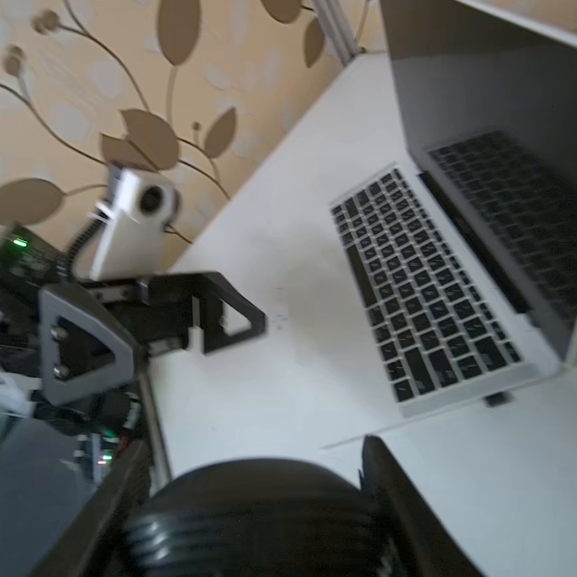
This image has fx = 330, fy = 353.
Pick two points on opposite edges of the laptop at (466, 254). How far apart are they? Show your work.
True size ≈ 24.9 cm
Edge pixels: (428, 413), (523, 18)
Size in the image = √((523 − 428)² + (413 − 18)²) = 406 px
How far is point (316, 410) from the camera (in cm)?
34.0
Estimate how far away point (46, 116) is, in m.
0.588
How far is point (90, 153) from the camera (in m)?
0.642
